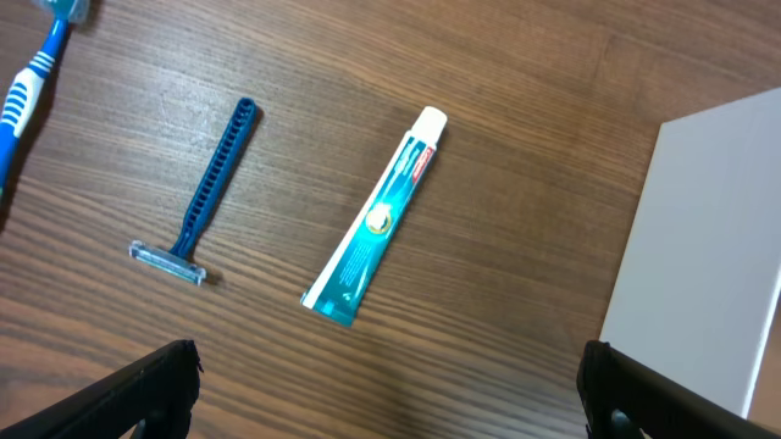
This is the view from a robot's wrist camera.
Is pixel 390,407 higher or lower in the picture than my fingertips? lower
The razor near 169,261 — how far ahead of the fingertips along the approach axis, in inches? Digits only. 4.7
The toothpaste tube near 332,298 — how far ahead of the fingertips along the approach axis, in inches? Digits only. 5.0
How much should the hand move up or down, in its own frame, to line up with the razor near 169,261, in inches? 1.9 down
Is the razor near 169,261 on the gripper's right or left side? left
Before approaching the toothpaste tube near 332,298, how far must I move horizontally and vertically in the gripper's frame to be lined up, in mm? 36 to the left / 78 down
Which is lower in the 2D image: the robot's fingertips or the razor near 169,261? the robot's fingertips
